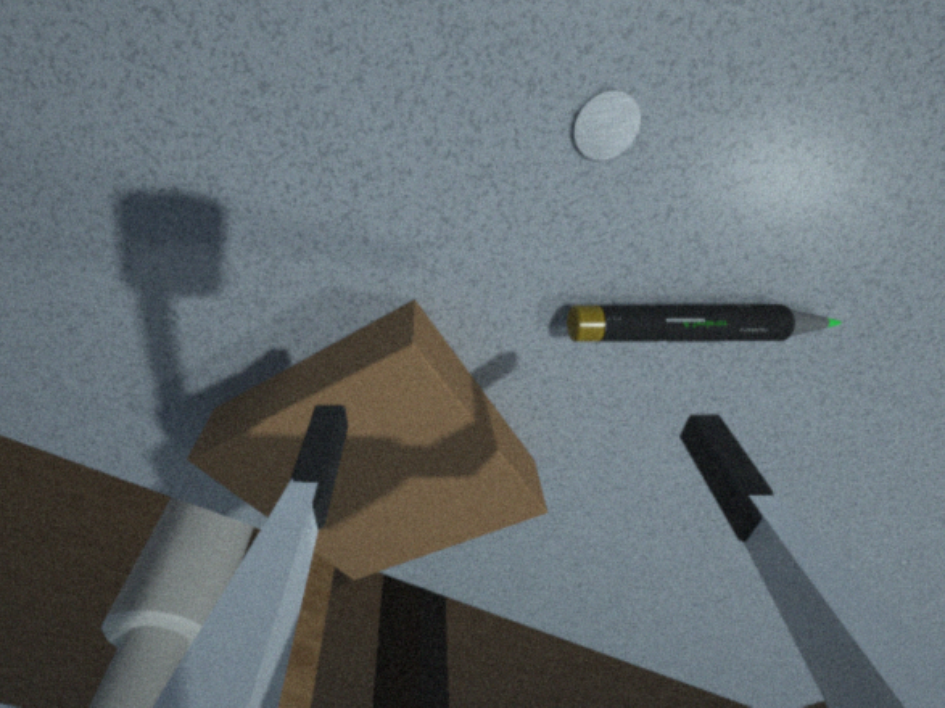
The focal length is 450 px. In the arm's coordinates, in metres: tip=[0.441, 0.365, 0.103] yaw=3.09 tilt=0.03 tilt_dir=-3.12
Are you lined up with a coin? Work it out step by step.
Coin: pixel (606, 124)
Where the gripper would land: (485, 290)
Error right in the picture ≈ 0.041 m
Error up in the picture ≈ 0.075 m
Picture right, in the arm's axes = (cos(yaw), sin(yaw)) = (cos(3.09), sin(3.09)) = (-0.999, 0.052)
Picture up, in the arm's axes = (-sin(yaw), cos(yaw)) = (-0.052, -0.999)
Move = error right × picture right + error up × picture up = 0.041 × (-0.999, 0.052) + 0.075 × (-0.052, -0.999) = (-0.045, -0.073) m
New position = tip + move = (0.441, 0.365) + (-0.045, -0.073) = (0.396, 0.292) m
Distance to move = √((-0.045)² + (-0.073)²) = 0.086 m
Lined up (within 0.02 m)? 0.086 ≥ 0.02, so no
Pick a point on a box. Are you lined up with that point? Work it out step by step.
Box: pixel (396, 452)
Where the gripper would land: (485, 290)
Error right in the picture ≈ -0.043 m
Error up in the picture ≈ -0.073 m
Picture right, in the arm's axes = (cos(yaw), sin(yaw)) = (cos(3.09), sin(3.09)) = (-0.999, 0.052)
Picture up, in the arm's axes = (-sin(yaw), cos(yaw)) = (-0.052, -0.999)
Move = error right × picture right + error up × picture up = -0.043 × (-0.999, 0.052) + (-0.073) × (-0.052, -0.999) = (0.047, 0.071) m
New position = tip + move = (0.441, 0.365) + (0.047, 0.071) = (0.488, 0.436) m
Distance to move = √(0.047² + 0.071²) = 0.085 m
Lined up (within 0.02 m)? 0.085 ≥ 0.02, so no
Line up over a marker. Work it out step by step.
Marker: pixel (689, 322)
Where the gripper would land: (485, 290)
Error right in the picture ≈ 0.094 m
Error up in the picture ≈ -0.007 m
Picture right, in the arm's axes = (cos(yaw), sin(yaw)) = (cos(3.09), sin(3.09)) = (-0.999, 0.052)
Picture up, in the arm's axes = (-sin(yaw), cos(yaw)) = (-0.052, -0.999)
Move = error right × picture right + error up × picture up = 0.094 × (-0.999, 0.052) + (-0.007) × (-0.052, -0.999) = (-0.094, 0.012) m
New position = tip + move = (0.441, 0.365) + (-0.094, 0.012) = (0.347, 0.377) m
Distance to move = √((-0.094)² + 0.012²) = 0.095 m
Lined up to begin with (within 0.02 m)? 0.095 ≥ 0.02, so no
